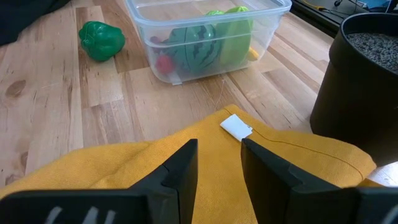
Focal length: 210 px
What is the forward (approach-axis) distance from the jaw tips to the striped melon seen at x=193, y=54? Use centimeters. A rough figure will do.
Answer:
Measured along the approach axis, the fingertips are short of the striped melon seen at x=193, y=54 by 14 centimeters.
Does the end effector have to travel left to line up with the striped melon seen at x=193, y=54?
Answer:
yep
